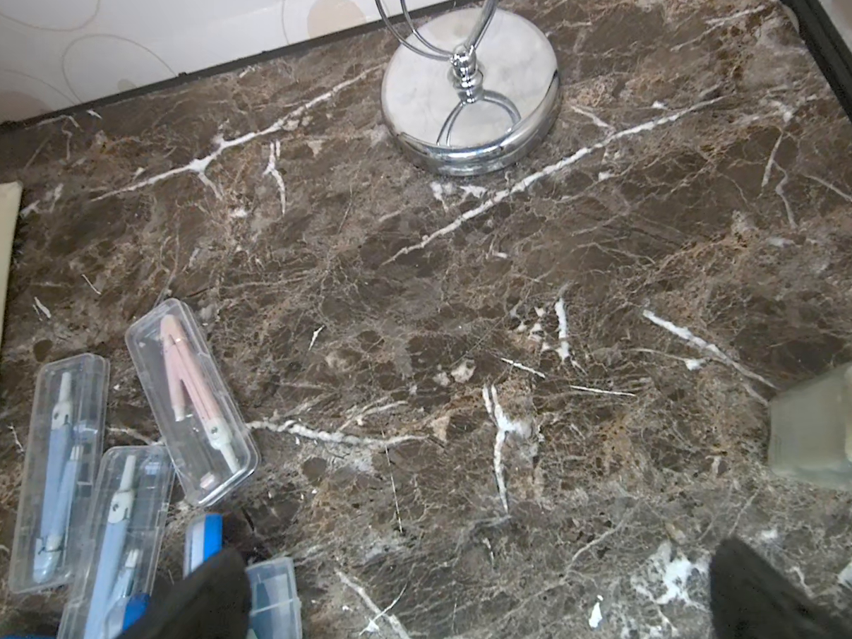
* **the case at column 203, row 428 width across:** 5.0 cm
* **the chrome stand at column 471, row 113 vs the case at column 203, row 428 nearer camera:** the case
